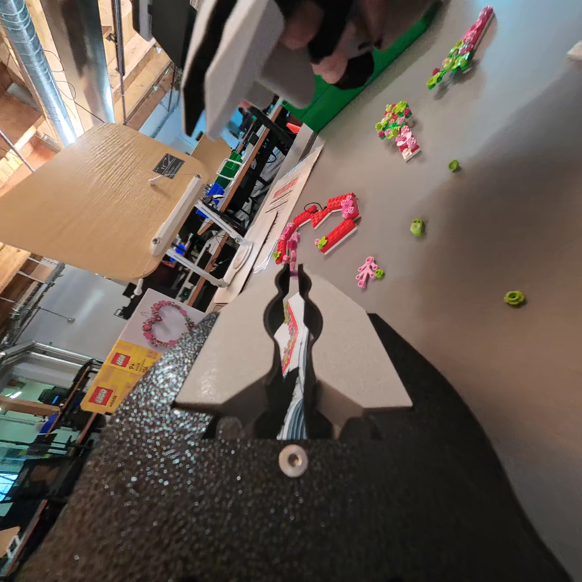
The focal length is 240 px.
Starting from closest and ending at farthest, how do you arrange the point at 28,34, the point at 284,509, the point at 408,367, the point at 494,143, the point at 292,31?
the point at 284,509
the point at 408,367
the point at 292,31
the point at 494,143
the point at 28,34

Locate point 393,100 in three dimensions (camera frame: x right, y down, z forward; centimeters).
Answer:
(14.5, -27.0, 34.7)

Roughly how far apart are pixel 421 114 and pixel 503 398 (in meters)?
0.299

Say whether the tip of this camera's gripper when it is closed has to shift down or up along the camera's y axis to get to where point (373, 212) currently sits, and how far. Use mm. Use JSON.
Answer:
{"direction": "up", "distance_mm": 67}

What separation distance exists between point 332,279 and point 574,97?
0.201 m

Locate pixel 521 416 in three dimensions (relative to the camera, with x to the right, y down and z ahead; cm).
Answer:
(9.8, 5.3, 10.4)

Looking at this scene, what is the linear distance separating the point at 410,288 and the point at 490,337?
0.060 m

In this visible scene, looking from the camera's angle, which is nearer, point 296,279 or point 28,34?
point 296,279

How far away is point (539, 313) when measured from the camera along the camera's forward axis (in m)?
0.115

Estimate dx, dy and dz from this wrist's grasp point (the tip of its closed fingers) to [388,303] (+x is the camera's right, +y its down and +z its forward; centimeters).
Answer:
(7.4, 2.5, 3.5)

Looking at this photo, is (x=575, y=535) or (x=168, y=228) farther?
(x=168, y=228)

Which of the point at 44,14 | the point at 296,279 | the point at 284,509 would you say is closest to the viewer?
the point at 284,509

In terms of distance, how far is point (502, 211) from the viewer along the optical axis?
0.151 metres

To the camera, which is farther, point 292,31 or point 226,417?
point 292,31

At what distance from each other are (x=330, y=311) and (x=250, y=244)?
1.568ft

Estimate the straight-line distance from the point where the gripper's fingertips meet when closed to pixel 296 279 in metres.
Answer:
0.173

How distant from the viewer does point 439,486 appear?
0.046 m

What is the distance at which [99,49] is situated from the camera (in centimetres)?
278.4

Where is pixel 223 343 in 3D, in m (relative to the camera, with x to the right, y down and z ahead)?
(-0.022, 0.018, 0.082)

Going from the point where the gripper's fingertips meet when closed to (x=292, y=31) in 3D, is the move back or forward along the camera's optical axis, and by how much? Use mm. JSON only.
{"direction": "back", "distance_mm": 27}

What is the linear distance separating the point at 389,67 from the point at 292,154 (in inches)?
12.66

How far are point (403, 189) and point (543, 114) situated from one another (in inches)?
3.79

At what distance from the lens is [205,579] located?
37mm

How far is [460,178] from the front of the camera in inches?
7.46

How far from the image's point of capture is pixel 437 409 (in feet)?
0.206

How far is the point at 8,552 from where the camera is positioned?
2966mm

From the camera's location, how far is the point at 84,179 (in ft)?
1.430
